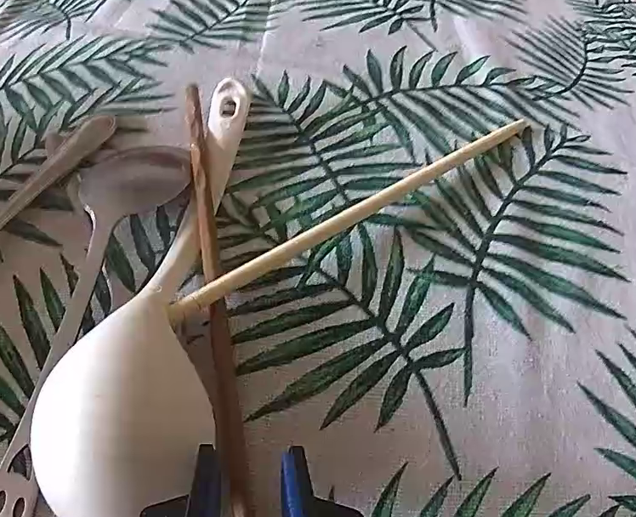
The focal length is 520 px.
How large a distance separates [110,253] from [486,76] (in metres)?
0.196

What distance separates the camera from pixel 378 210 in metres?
0.181

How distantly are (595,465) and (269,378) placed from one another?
105mm

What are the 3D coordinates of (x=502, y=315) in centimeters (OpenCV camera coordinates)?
(6.1, 1.7, 16.5)

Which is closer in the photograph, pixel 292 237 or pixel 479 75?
pixel 292 237

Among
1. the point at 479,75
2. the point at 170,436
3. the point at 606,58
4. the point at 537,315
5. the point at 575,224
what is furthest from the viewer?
the point at 606,58

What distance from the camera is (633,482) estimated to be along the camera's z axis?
0.131m

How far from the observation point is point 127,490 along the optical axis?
0.112m

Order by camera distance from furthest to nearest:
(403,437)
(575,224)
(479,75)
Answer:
(479,75)
(575,224)
(403,437)

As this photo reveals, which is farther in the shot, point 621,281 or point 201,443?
point 621,281

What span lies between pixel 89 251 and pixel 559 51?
27.7 cm

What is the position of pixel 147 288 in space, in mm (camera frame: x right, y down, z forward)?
(-51, 8, 151)

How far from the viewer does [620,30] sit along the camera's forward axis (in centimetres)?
31.1

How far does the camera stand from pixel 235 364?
15.0 cm

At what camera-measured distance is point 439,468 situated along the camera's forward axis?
0.441 feet

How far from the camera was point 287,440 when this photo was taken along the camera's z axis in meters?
0.138

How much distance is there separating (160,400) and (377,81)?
178mm

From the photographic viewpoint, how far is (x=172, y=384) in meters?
0.125

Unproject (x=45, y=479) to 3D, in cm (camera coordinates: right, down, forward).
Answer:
(-7.0, 5.6, 11.3)

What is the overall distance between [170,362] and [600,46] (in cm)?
32.3

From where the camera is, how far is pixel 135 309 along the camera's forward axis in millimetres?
138

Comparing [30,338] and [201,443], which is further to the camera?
[30,338]

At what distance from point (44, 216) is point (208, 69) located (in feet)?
0.353
